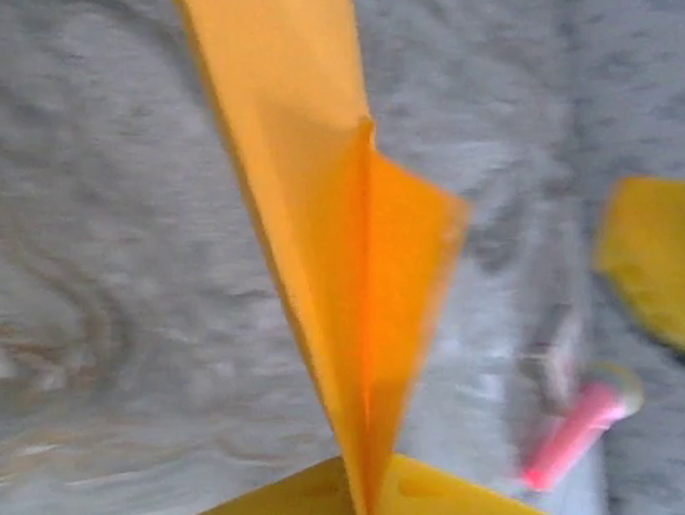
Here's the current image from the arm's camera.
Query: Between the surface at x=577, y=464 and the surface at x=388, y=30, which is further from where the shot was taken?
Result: The surface at x=577, y=464
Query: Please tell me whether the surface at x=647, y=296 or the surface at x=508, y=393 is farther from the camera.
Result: The surface at x=508, y=393
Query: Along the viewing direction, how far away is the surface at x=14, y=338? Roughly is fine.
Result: 21 cm
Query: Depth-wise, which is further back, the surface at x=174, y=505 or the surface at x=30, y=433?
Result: The surface at x=174, y=505
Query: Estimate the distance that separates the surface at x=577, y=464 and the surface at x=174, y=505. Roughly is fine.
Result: 47 cm
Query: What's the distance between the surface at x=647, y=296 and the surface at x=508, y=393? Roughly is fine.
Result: 31 cm
